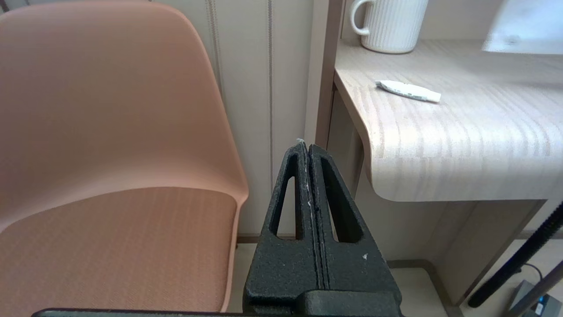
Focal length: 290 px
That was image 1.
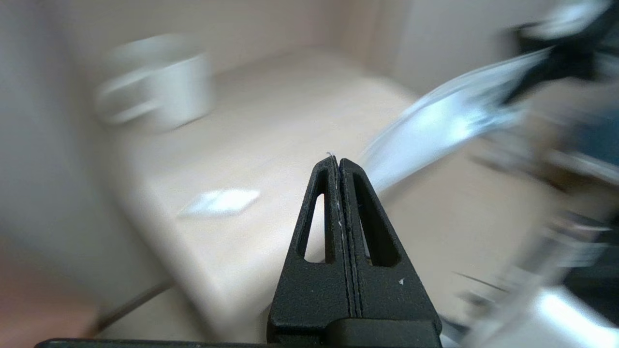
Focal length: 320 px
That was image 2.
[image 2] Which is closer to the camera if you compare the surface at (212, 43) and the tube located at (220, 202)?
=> The tube located at (220, 202).
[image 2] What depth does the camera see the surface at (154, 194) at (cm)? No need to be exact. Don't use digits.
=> Thirty-seven centimetres.
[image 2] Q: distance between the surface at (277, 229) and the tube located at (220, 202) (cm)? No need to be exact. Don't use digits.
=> Eight centimetres.
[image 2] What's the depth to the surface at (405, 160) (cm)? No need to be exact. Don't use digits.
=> Thirty centimetres.
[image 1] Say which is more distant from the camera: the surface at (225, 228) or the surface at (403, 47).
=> The surface at (225, 228).
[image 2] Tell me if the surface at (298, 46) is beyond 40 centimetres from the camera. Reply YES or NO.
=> YES.
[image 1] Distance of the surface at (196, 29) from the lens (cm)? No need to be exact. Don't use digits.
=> Fifty-eight centimetres.
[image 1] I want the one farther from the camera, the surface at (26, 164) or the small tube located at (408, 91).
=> The surface at (26, 164).
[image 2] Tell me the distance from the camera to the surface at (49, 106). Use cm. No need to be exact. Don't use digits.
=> Thirty-eight centimetres.
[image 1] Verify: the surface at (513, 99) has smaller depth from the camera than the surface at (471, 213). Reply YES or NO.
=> YES.
